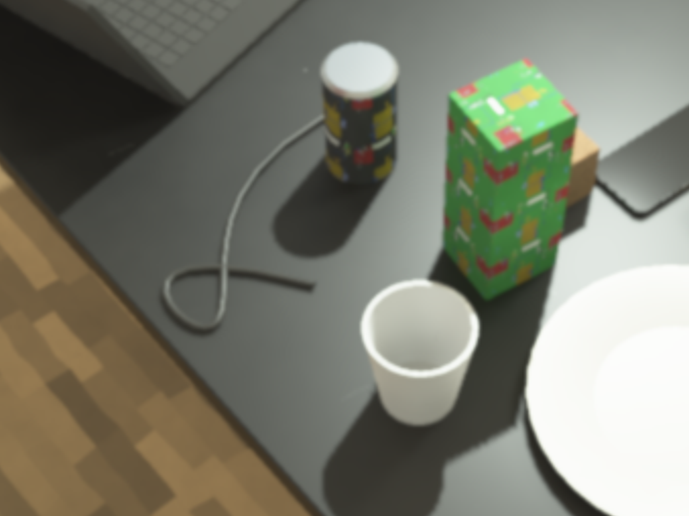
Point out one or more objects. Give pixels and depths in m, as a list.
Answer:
- phone (671, 155): 1.375 m
- cup (419, 344): 1.238 m
- can (360, 112): 1.293 m

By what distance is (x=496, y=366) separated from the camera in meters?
1.25

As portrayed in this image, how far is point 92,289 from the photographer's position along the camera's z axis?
95.75 inches

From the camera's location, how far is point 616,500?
115.8 centimetres

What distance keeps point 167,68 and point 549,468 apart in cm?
55.2

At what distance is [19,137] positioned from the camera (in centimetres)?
142.2

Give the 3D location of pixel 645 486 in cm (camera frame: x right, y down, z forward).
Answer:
(23.5, 17.9, 117.1)

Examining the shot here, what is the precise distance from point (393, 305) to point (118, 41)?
337 millimetres

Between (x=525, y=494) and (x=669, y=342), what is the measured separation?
0.19m

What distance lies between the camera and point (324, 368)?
1.25 meters

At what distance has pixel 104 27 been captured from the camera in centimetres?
126.4

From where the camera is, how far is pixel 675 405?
48.04 inches

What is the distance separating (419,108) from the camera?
1.43 metres

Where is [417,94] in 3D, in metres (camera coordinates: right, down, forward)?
(0.070, -0.157, 1.441)
